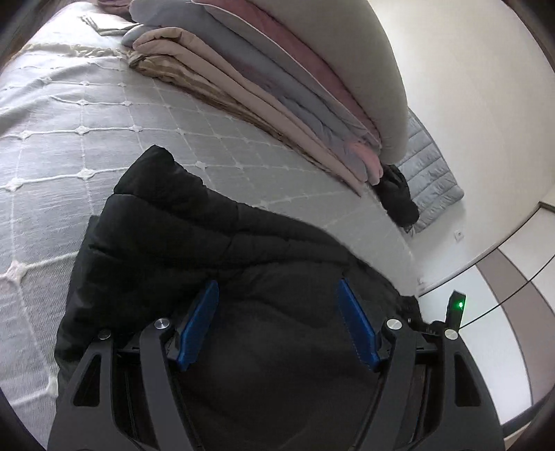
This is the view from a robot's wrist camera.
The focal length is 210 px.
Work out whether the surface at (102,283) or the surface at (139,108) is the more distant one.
The surface at (139,108).

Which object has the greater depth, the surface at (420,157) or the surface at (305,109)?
The surface at (420,157).

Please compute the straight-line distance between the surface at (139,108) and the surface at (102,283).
10.2 inches.

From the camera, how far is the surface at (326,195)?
19.7 inches.

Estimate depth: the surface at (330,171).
25.1 inches.

